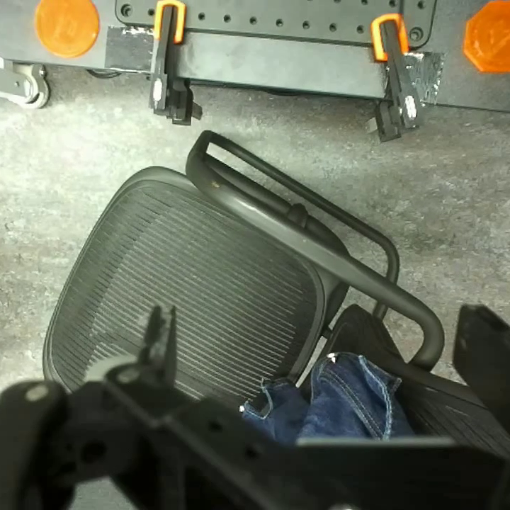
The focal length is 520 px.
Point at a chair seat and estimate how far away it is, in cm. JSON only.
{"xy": [171, 253], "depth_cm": 93.2}
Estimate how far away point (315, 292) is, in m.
0.883
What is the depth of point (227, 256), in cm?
91.3
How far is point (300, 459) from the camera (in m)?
0.083
